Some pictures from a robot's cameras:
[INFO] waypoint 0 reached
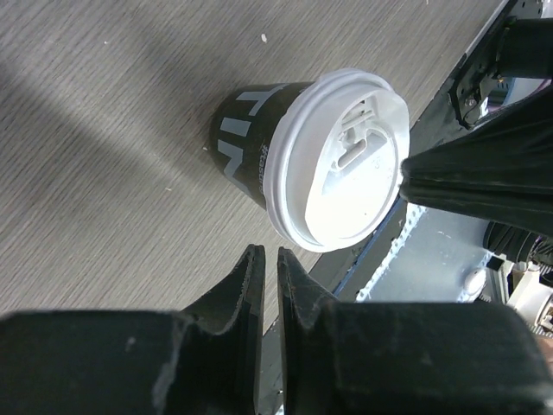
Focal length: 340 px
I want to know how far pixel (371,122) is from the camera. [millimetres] Estimated at 155 millimetres.
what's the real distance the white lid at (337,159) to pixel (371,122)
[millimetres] approx 25 millimetres
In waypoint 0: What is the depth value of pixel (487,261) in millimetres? I'd say 715 millimetres.
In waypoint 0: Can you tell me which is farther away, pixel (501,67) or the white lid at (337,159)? Pixel (501,67), by depth.
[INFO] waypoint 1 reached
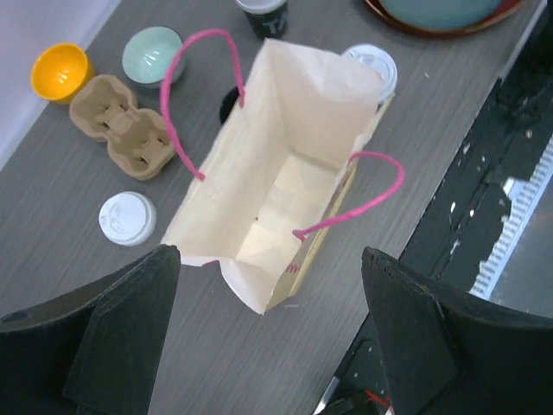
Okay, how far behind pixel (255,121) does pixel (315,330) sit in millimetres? Pixel (315,330) sits 160 millimetres further back.
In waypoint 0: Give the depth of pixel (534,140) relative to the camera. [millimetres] Around 116 millimetres.
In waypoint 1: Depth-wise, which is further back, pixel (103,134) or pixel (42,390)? Looks like pixel (103,134).
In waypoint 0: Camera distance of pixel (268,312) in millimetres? The camera is 318 millimetres from pixel (268,312).
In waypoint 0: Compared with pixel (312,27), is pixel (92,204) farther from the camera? nope
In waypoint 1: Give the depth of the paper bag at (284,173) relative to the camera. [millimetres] Its depth is about 550 millimetres.
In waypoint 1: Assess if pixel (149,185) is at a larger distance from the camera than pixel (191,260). yep
